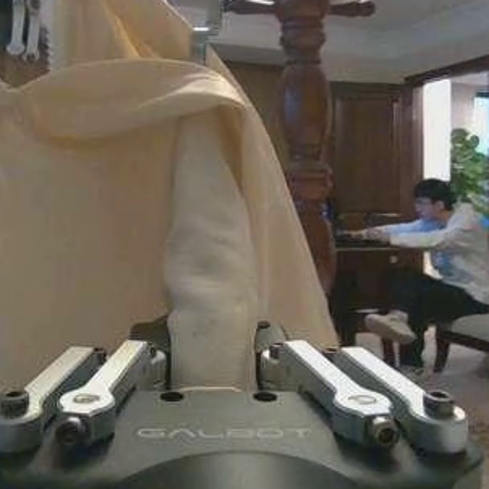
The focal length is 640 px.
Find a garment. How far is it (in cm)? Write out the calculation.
Pixel: (459, 246)
Edges: (434, 268), (475, 212)
Apparent size = √((475 - 434)² + (268 - 212)²) = 69 px
Actual size ≈ 41.3 cm
Depth = focal length · actual size / apparent size = 640 · 41.3 / 69 = 383.1 cm
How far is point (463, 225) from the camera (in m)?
3.693
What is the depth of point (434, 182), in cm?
376.9
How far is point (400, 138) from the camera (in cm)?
518.6
